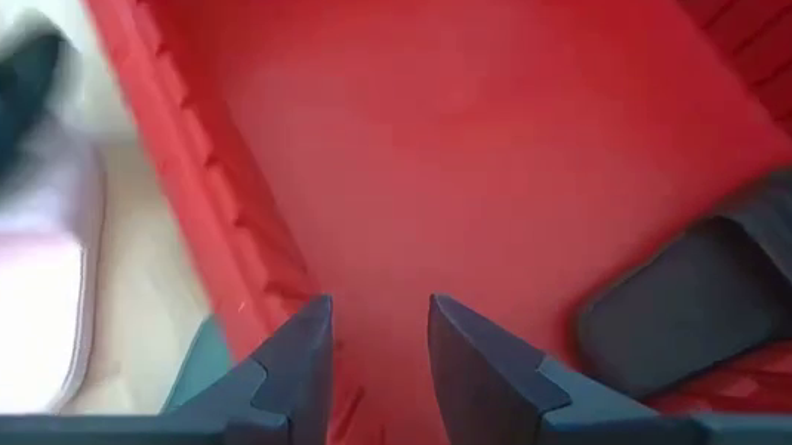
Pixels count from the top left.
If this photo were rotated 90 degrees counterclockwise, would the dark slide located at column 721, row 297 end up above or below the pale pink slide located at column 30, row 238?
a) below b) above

b

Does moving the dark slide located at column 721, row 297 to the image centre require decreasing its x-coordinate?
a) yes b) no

a

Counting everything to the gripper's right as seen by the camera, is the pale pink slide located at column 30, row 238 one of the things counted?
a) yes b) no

b

